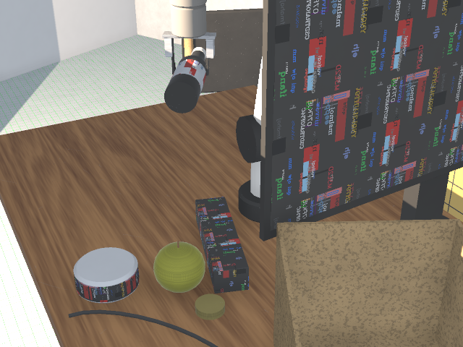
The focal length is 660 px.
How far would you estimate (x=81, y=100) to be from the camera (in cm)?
358.9

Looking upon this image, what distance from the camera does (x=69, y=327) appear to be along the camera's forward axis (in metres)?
0.825

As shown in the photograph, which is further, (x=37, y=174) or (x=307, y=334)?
(x=37, y=174)

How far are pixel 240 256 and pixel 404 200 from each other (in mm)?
235

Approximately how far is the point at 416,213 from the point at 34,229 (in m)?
0.569

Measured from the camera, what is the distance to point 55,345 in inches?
76.56

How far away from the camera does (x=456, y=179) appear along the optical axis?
1388 millimetres

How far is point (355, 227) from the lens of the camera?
28.40 inches

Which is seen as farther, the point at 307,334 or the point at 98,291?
the point at 98,291

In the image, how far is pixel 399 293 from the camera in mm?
767

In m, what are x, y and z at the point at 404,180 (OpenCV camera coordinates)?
(0.216, 0.009, 0.824)

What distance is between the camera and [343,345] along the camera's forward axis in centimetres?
79.0

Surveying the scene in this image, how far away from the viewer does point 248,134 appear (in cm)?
97.8

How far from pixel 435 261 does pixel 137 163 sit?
626 millimetres

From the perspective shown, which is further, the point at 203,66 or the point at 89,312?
the point at 203,66

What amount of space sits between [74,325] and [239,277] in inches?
8.61

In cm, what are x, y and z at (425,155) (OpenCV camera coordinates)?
(24.1, -2.3, 82.5)

